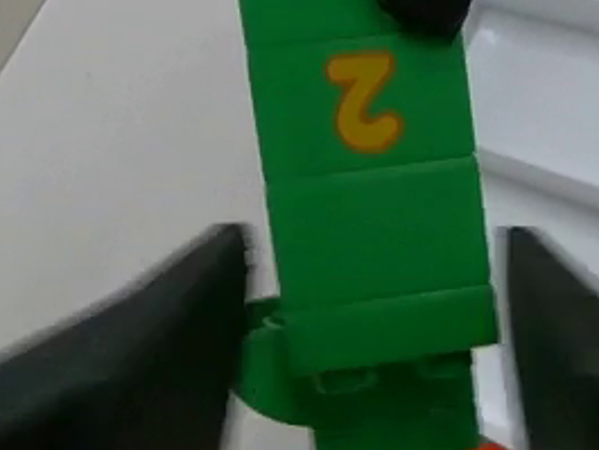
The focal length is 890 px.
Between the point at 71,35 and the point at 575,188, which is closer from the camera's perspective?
the point at 575,188

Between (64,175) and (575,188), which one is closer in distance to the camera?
(575,188)

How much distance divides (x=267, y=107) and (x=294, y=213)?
0.051 feet

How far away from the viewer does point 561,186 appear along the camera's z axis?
1.230 ft

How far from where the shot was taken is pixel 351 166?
0.126 metres

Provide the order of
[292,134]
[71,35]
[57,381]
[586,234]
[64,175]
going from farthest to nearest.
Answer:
[71,35]
[64,175]
[586,234]
[292,134]
[57,381]

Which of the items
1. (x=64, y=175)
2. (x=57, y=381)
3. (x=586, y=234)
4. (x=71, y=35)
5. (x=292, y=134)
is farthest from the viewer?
(x=71, y=35)

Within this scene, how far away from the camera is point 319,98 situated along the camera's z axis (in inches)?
4.89

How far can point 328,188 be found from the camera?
0.417 ft

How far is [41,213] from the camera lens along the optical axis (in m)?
0.542

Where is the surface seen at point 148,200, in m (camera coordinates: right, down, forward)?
(-0.083, -0.015, 0.505)

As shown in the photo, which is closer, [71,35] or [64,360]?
[64,360]

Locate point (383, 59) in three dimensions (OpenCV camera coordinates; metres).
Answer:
(0.012, -0.023, 0.123)

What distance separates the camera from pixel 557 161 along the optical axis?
0.383m

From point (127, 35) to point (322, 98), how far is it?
1.523 feet

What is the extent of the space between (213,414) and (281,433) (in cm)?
29.0

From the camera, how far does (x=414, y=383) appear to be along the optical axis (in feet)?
0.452

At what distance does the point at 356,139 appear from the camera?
0.411 feet

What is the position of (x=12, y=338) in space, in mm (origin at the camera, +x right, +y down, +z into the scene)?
(-31, 12, 101)

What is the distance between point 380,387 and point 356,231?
0.026 metres

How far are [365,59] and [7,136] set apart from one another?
499mm

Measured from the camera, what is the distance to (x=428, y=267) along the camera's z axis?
0.425 feet

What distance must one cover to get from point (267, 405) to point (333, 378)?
0.038 ft
